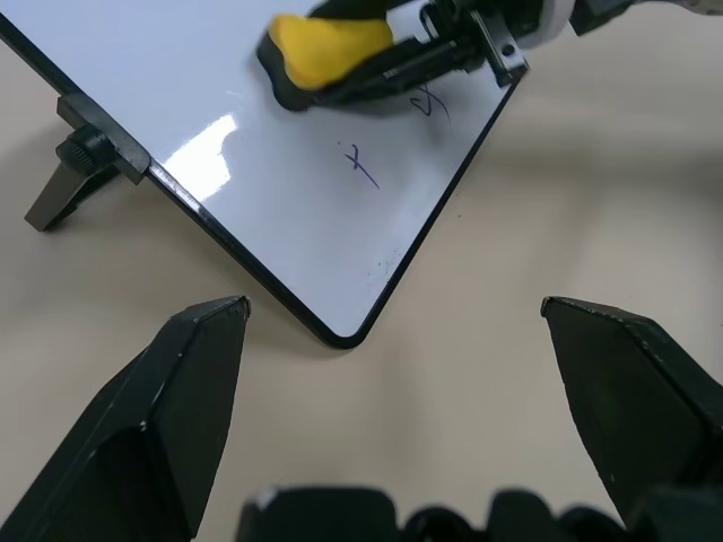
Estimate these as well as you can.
What's the range from the camera to pixel (x=469, y=224)? Reply in plain English.
About 215mm.
What's the range from the camera to pixel (x=275, y=280)? Reply in plain English.
About 155mm.
What's the range from the camera to pixel (x=606, y=442)? Reply in plain English.
About 78mm.
What's the range from the camera to pixel (x=245, y=46)? Reply in plain English.
About 172mm.
What's the range from the camera to pixel (x=272, y=177)? Reply in plain English.
About 164mm.
What's the range from the camera to pixel (x=411, y=340)? Reply in plain English.
About 180mm.
Quick one: depth of pixel (x=78, y=134)? Reply in plain English.
Estimated at 126mm.
What's the distance between pixel (x=275, y=280) and pixel (x=272, y=177)? Reply in plain English.
roughly 39mm
